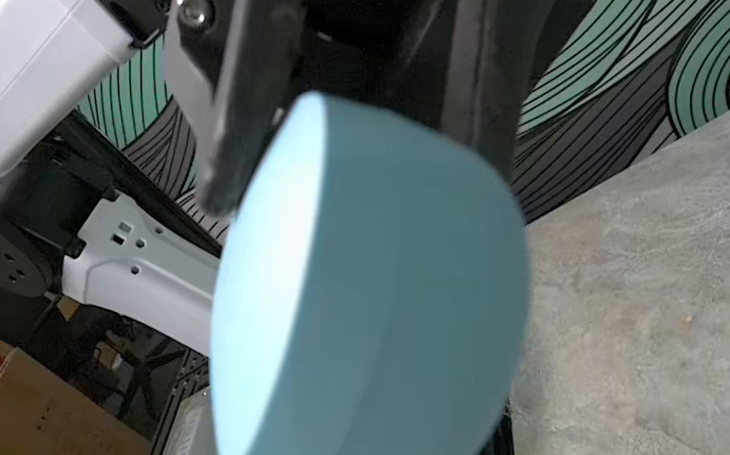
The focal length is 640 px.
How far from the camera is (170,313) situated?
412mm

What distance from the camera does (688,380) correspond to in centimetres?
46.0

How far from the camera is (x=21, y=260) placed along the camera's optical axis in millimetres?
370

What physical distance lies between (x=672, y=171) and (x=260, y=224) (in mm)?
618

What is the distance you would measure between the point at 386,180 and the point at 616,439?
457 mm

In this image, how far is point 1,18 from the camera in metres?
0.27

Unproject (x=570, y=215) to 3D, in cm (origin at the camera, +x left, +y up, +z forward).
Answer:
(-19.7, 0.5, 66.9)

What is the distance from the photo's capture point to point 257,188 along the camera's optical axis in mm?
80

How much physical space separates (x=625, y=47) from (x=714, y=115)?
10.8 centimetres

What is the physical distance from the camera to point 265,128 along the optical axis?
85 mm

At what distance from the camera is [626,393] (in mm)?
480

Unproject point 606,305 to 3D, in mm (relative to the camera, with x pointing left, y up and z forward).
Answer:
(-196, -65, 559)

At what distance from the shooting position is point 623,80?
2.143 ft

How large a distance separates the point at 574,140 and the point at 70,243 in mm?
499

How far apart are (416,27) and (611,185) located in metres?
0.56

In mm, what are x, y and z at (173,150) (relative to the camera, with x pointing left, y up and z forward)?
(217, 78, 714)

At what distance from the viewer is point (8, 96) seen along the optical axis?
0.958ft
